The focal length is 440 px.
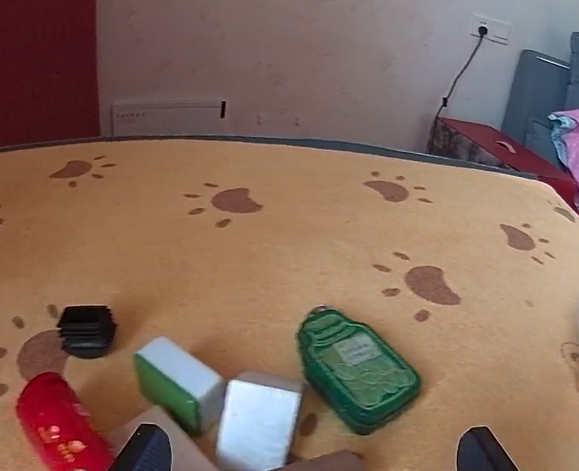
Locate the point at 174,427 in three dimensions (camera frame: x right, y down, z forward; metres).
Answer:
(-0.050, 0.079, 0.168)

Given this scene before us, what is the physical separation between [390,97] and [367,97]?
0.090 m

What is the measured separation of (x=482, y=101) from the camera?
62.50 inches

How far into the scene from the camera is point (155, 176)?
0.385 meters

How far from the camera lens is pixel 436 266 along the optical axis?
1.023 ft

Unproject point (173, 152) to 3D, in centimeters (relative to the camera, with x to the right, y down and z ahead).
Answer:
(-11.7, -8.6, 43.1)

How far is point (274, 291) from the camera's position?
10.58 inches

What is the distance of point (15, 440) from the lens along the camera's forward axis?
16.2 centimetres

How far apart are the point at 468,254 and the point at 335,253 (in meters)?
0.114

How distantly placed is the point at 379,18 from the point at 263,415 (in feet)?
5.062

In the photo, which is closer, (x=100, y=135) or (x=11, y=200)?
(x=11, y=200)

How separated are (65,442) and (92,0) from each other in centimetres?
145.4

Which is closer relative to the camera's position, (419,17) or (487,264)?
(487,264)

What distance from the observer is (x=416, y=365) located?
0.229 metres

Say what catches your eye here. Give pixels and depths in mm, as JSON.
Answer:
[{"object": "green bottle-shaped tin", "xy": [357, 374], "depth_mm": 197}, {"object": "white-and-grey block", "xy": [258, 424], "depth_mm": 170}, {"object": "green-and-white tile", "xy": [176, 381], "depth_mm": 173}, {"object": "orange paw-print cloth", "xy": [240, 256], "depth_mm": 295}, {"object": "red cylinder", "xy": [62, 438], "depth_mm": 138}, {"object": "black ribbed cap", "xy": [88, 329], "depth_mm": 201}]

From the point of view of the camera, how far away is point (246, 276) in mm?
279

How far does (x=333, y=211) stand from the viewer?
0.360 m
